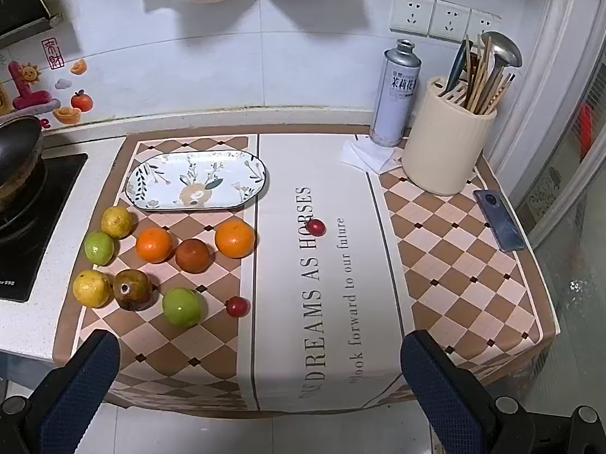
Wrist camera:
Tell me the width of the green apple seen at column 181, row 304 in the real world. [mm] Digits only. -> 57
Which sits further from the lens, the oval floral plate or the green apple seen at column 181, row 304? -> oval floral plate
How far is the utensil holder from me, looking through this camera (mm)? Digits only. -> 536
